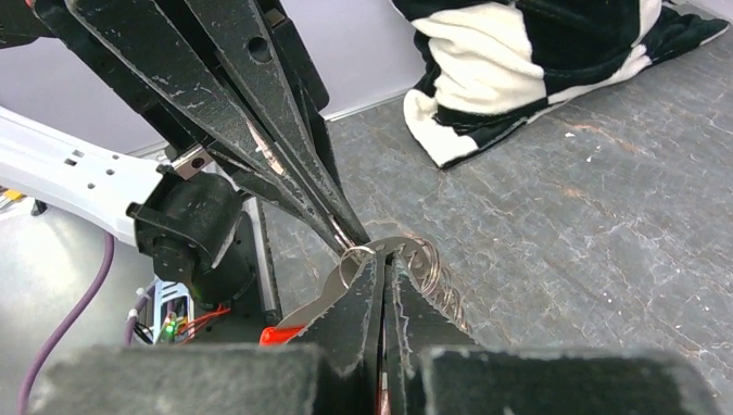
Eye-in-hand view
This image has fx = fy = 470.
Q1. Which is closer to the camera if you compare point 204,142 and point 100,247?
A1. Point 204,142

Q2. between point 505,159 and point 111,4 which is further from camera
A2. Point 505,159

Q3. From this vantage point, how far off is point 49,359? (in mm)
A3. ~492 mm

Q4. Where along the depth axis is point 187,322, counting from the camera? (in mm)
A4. ~482 mm

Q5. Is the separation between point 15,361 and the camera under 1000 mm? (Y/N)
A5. Y

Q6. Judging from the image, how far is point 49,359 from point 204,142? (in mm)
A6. ~431 mm

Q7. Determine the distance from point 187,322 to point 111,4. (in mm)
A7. ~396 mm

